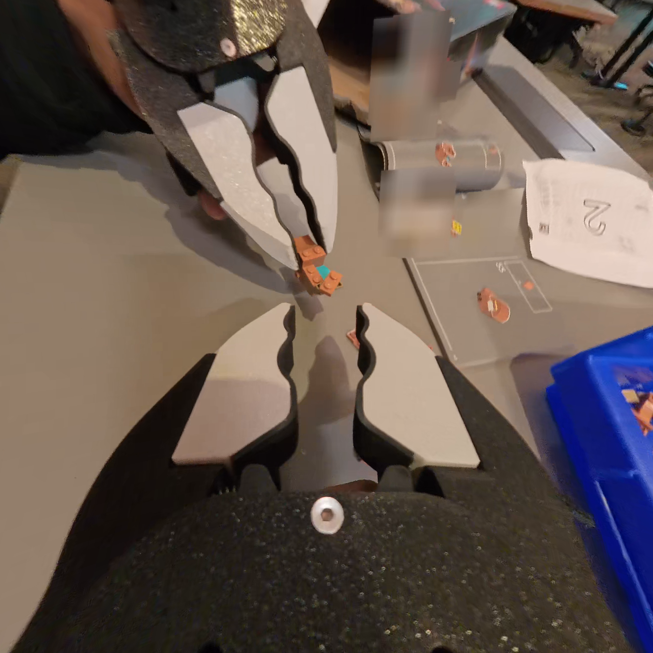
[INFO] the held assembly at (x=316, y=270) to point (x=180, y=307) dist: 9.7cm
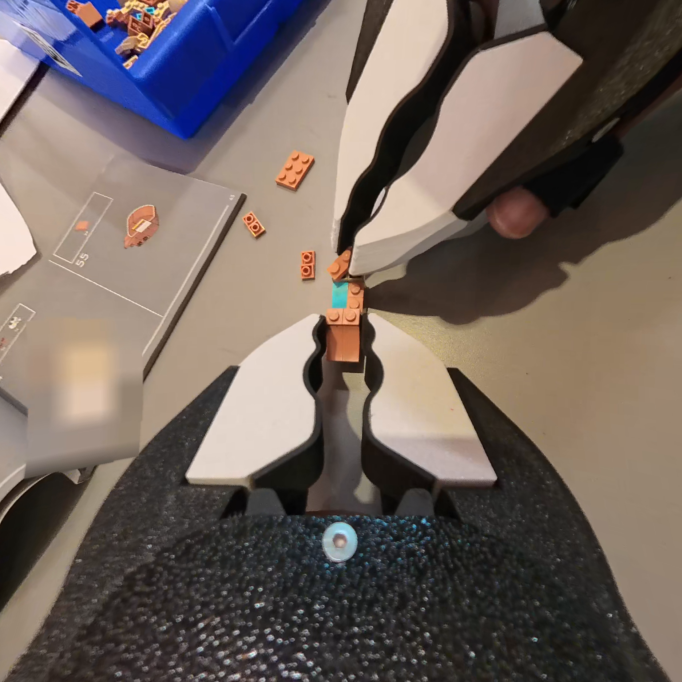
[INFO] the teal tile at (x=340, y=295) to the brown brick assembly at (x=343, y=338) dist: 2.4cm
